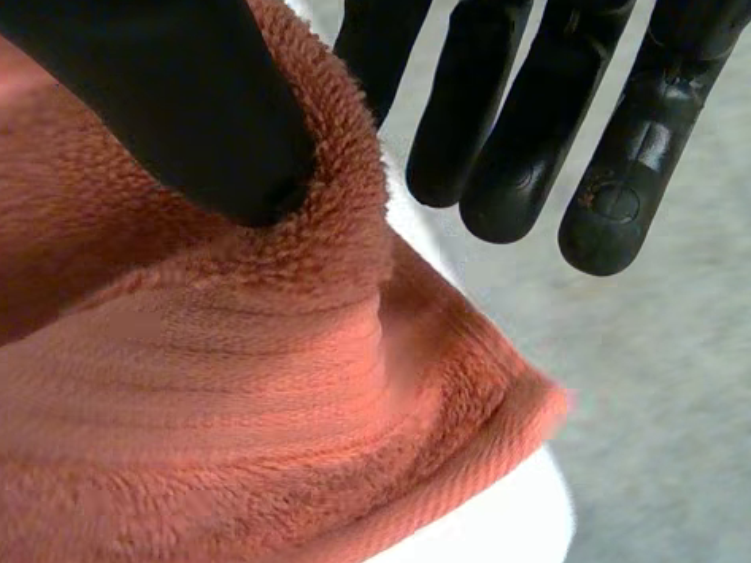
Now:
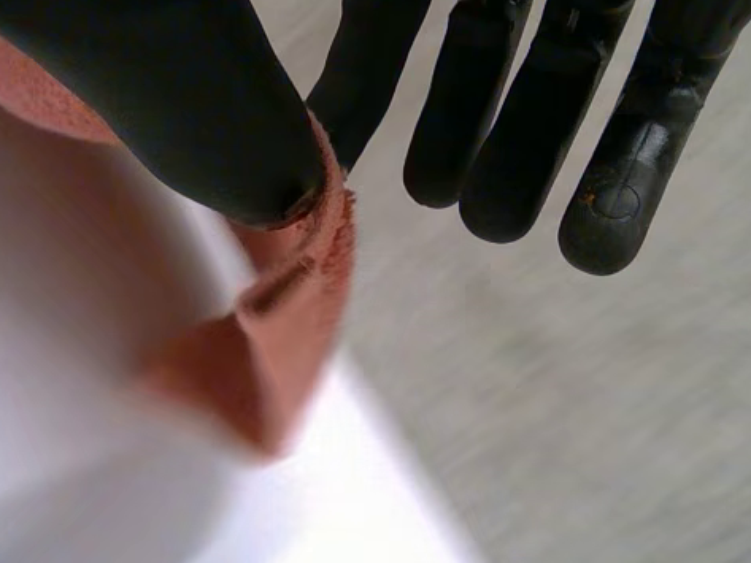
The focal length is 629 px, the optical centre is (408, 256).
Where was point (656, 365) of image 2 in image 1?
[716, 281]
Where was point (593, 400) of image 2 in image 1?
[651, 305]
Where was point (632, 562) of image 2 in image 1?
[665, 442]
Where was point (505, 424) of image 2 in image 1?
[569, 315]
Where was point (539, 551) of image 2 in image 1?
[584, 422]
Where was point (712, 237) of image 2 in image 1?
out of view
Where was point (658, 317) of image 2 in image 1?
[726, 238]
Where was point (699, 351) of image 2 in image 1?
out of view
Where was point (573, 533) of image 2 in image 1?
[617, 413]
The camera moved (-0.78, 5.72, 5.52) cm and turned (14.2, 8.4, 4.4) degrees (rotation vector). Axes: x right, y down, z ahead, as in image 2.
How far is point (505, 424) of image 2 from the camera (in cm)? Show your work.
Match in image 1: (569, 315)
Lens distortion: small
Without the rotation = (569, 315) rotated by (-14.2, -8.4, -4.4) degrees = (489, 466)
Disparity in y = 466 - 424 = 42 px
Pixels from centre = 466 - 256 = 210 px
Depth = (focal length * move down - pixels from centre * move ahead) / disparity = (629 * 5.72 - 210 * 5.52) / 42 = (3597.88 - 1159.2) / 42 = 2438.68 / 42 = 58.1 cm
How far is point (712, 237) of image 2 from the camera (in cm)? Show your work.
Match in image 1: out of view, so can't triangulate
Estimated depth ≈ 53.2 cm
